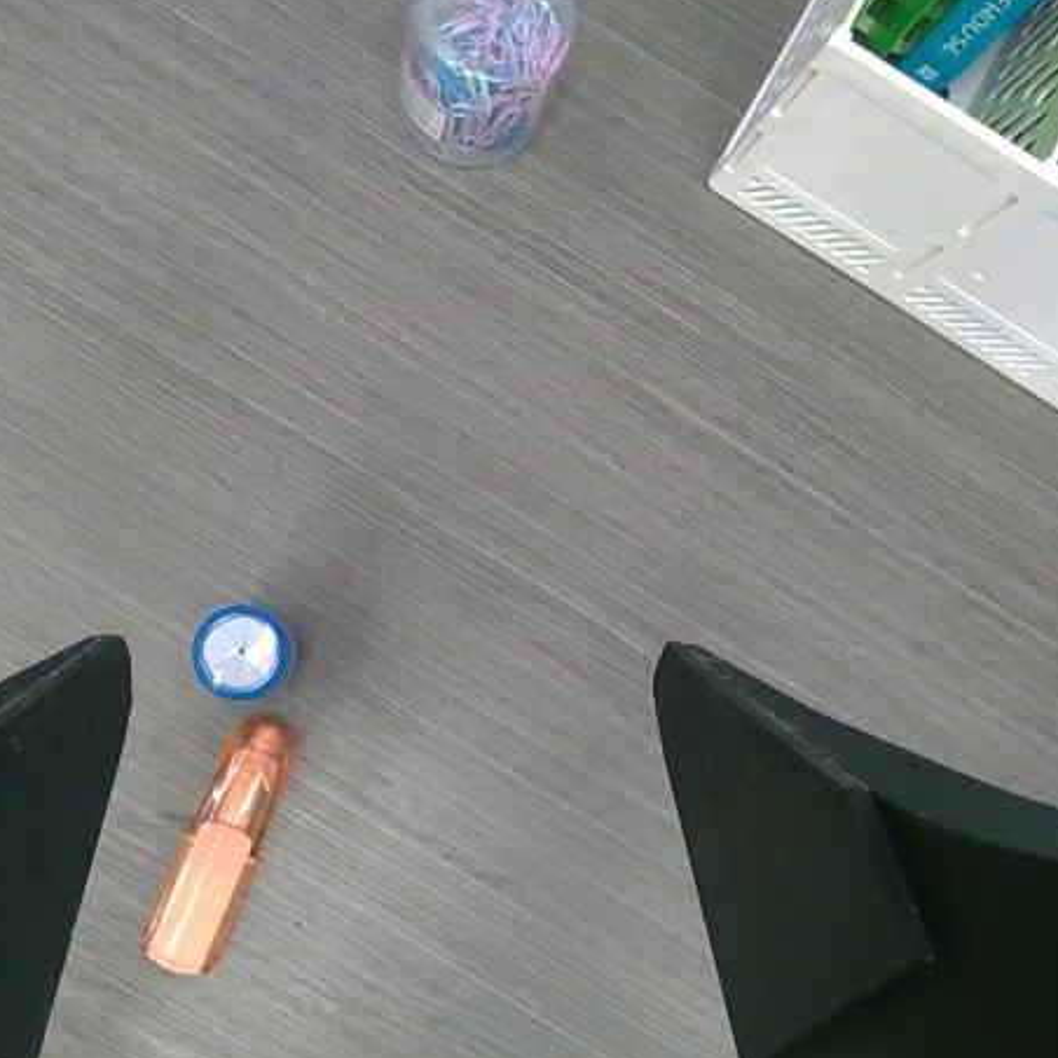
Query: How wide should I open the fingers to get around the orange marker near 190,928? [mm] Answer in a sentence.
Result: The physical width of the orange marker near 190,928 comes out to 24 mm.
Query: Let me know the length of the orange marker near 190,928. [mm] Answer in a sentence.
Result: End to end, the orange marker near 190,928 spans about 86 mm.
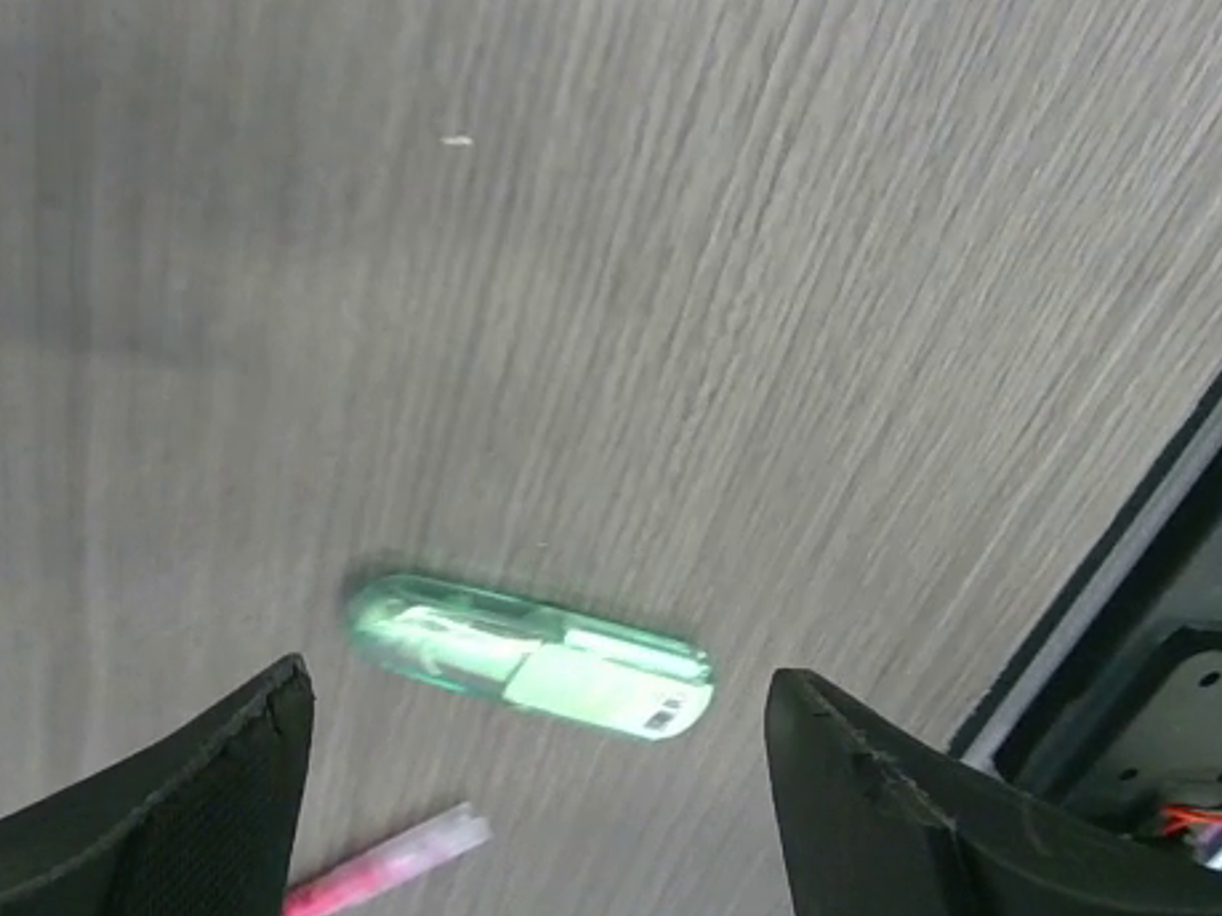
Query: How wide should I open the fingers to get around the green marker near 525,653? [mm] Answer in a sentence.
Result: The physical width of the green marker near 525,653 comes out to 24 mm.
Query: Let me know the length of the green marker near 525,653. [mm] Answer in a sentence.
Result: End to end, the green marker near 525,653 spans about 84 mm.
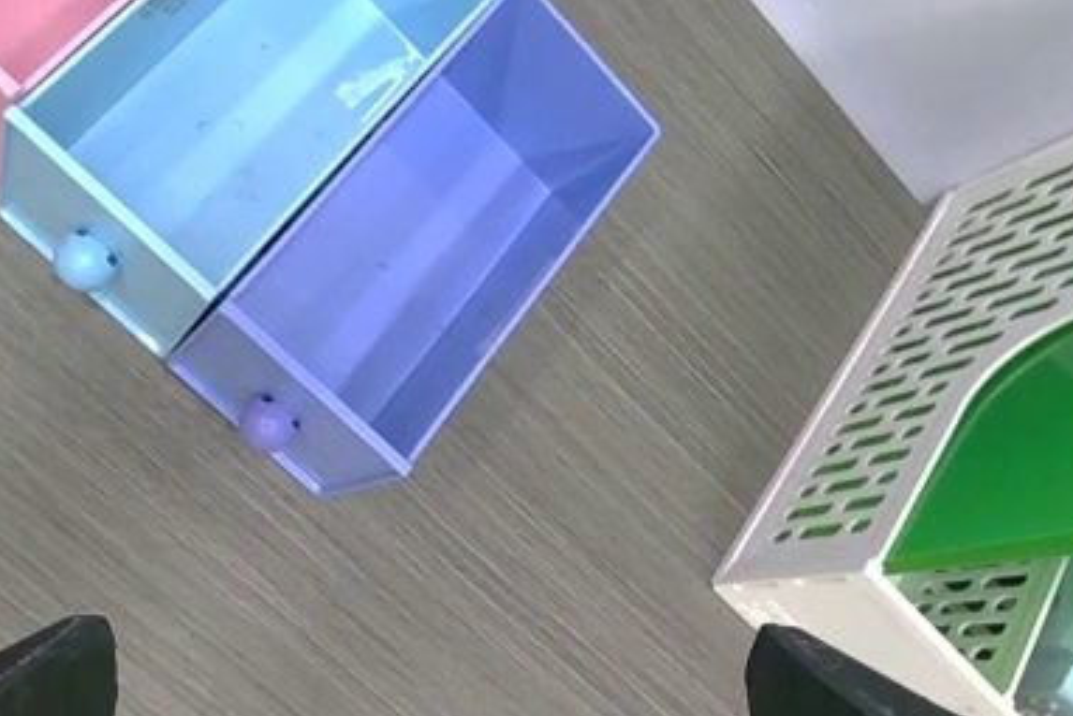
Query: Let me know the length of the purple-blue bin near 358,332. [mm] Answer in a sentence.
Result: End to end, the purple-blue bin near 358,332 spans about 179 mm.
